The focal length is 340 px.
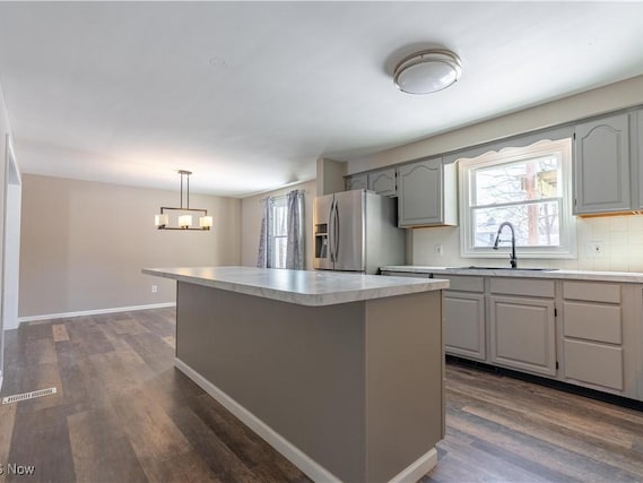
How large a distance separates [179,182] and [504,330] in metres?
5.36

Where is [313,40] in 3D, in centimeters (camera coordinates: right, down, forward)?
(-4, -118, 200)

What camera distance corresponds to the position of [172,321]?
5.21m

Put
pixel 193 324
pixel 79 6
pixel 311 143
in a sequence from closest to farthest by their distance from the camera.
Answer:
1. pixel 79 6
2. pixel 193 324
3. pixel 311 143

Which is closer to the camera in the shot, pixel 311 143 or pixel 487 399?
pixel 487 399

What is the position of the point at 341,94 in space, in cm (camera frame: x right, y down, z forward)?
(17, -116, 268)

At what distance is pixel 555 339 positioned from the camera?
8.35 ft

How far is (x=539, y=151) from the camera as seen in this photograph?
3.11 meters

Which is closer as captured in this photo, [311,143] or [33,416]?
[33,416]

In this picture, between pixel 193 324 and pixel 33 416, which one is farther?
pixel 193 324

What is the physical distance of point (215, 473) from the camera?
1.65 meters

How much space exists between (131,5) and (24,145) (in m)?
3.25

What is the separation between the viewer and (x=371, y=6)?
5.64 feet

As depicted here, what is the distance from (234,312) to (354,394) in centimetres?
120

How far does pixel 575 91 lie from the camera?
2.56 meters

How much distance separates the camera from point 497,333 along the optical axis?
2866 millimetres

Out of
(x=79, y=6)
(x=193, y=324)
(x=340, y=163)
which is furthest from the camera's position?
(x=340, y=163)

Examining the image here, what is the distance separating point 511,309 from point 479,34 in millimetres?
2072

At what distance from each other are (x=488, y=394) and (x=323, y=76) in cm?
260

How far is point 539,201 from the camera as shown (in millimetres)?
3110

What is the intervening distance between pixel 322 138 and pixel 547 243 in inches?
96.4

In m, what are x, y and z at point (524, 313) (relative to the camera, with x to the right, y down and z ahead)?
(1.66, 0.59, 2.71)

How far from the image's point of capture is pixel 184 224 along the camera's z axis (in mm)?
4831
